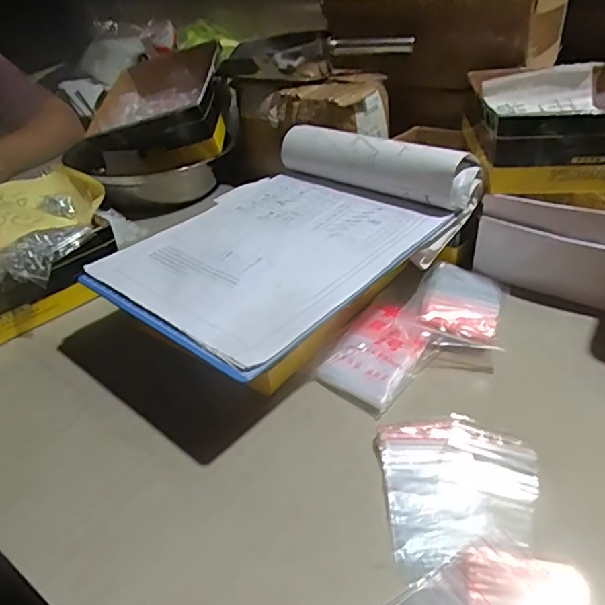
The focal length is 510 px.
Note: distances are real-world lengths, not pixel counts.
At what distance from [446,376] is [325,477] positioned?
142mm

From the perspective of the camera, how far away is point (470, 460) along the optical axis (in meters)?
0.35

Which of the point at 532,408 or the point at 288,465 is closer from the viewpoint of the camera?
the point at 288,465

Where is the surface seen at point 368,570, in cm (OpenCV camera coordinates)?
(3.9, 15.8, 30.0)

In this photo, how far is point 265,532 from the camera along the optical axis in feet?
1.07

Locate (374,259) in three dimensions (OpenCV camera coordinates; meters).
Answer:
(0.062, -0.036, 0.435)

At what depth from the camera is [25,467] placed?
376 mm

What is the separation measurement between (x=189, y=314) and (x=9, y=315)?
9.11 inches

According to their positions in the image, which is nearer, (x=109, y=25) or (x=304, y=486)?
(x=304, y=486)

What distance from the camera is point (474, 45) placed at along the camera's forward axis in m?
0.72

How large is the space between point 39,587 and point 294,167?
0.46 m

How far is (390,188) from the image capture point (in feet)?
1.67

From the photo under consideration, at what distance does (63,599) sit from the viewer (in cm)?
29.0

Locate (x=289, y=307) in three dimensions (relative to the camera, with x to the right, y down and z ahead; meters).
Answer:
(-0.010, 0.004, 0.390)

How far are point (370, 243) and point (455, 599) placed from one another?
28.3 cm

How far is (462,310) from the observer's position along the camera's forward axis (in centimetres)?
45.9

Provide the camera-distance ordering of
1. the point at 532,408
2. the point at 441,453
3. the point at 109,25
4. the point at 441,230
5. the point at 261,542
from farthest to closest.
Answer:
the point at 109,25 → the point at 441,230 → the point at 532,408 → the point at 441,453 → the point at 261,542

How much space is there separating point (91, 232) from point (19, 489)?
263 mm

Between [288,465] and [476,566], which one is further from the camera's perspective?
[288,465]

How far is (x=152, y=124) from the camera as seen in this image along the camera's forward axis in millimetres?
710

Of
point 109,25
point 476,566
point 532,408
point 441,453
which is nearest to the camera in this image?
point 476,566

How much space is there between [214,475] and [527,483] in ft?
0.70

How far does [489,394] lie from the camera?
417 mm
